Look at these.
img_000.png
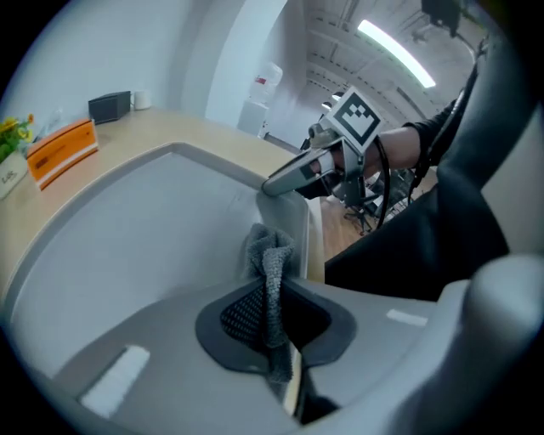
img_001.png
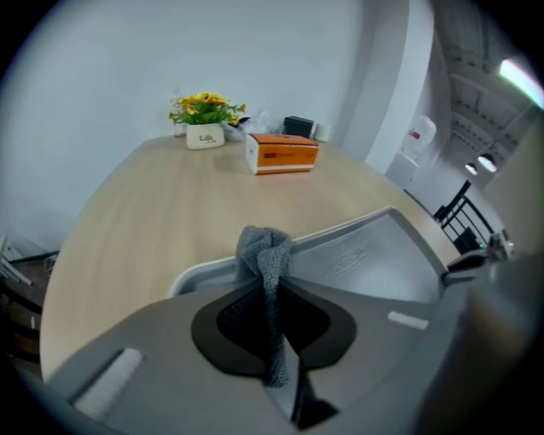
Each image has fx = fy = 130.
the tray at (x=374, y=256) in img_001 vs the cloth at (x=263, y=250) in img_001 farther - The tray.
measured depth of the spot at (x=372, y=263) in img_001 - 14.7 cm.
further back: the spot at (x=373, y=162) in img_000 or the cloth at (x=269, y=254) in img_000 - The spot at (x=373, y=162) in img_000.
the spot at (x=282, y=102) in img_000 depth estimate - 339.8 cm.
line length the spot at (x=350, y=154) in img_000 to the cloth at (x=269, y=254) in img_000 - 15.3 cm.
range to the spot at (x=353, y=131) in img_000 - 12.7 cm.
